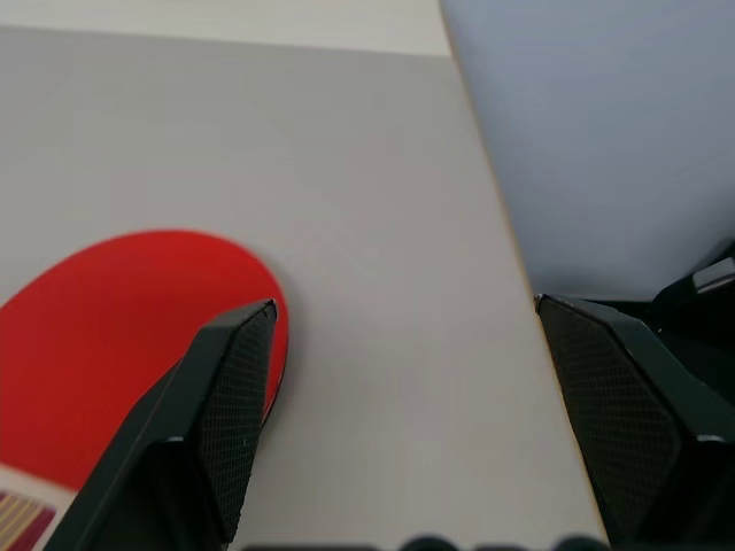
- Point x=215, y=297 and point x=242, y=235: which one is nearer to the camera?
Options: point x=242, y=235 | point x=215, y=297
- point x=215, y=297
- Point x=670, y=445 and point x=254, y=387: which one is nearer to the camera?
Options: point x=254, y=387 | point x=670, y=445
- point x=670, y=445
- Point x=473, y=163 and point x=262, y=313: which one is nearer to the camera?
Options: point x=262, y=313 | point x=473, y=163
- point x=262, y=313
- Point x=356, y=332 closer than 100 millimetres to the lens?
Options: Yes | No
- No
- I need the actual distance from point x=473, y=163 to point x=242, y=235, not the on-screen one.
Options: 355 millimetres | 113 millimetres | 200 millimetres
- 200 millimetres
